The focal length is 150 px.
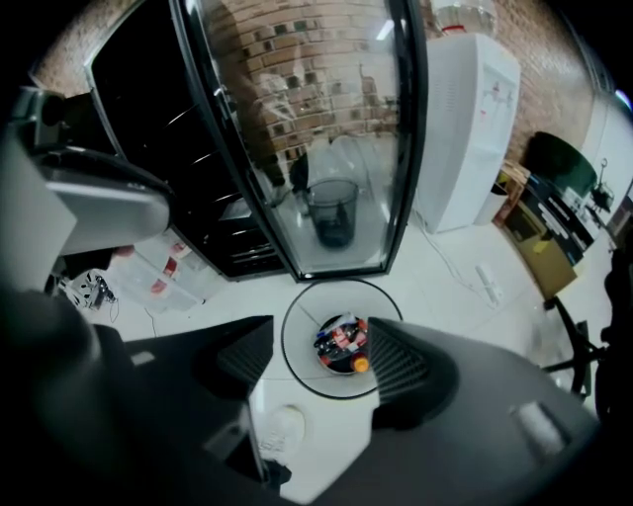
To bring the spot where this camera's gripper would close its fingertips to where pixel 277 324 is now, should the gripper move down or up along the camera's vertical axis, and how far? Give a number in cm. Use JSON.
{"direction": "down", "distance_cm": 24.1}

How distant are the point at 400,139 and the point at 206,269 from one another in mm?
1092

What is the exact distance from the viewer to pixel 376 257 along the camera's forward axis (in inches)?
20.40

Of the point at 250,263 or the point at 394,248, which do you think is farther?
the point at 250,263

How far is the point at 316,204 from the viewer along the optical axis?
0.356m

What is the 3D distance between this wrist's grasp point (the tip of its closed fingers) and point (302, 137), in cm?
29.9

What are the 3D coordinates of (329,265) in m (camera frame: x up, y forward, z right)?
(-0.060, 0.552, 0.046)

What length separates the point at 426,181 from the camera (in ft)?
1.873

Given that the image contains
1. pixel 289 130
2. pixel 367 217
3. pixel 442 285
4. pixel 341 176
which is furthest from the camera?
pixel 442 285

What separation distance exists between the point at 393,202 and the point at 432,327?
446 mm

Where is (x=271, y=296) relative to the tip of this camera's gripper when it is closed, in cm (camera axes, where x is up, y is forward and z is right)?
(-15.4, 50.5, -19.2)

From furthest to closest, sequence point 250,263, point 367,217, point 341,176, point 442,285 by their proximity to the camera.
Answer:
1. point 250,263
2. point 442,285
3. point 367,217
4. point 341,176

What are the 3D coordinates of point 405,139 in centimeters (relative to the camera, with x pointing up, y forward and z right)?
(20.5, 21.7, 16.3)

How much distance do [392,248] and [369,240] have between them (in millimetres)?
75

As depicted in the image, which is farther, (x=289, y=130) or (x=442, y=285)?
(x=442, y=285)

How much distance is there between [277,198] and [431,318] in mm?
624

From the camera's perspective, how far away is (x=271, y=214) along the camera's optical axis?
1.215ft

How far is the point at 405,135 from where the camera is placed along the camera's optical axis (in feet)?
0.695

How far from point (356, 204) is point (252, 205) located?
0.249 m

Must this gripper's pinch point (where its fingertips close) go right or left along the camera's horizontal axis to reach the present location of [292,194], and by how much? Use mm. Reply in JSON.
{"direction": "left", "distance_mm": 52}

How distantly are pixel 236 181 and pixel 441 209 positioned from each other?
756 mm

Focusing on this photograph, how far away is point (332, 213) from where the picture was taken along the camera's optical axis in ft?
1.241

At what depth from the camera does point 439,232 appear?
0.617 meters

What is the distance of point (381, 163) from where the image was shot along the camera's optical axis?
279mm

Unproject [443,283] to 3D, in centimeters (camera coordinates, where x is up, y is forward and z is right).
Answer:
(-13.5, 48.1, 50.1)

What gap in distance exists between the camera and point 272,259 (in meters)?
0.638

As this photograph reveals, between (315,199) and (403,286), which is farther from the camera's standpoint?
(403,286)
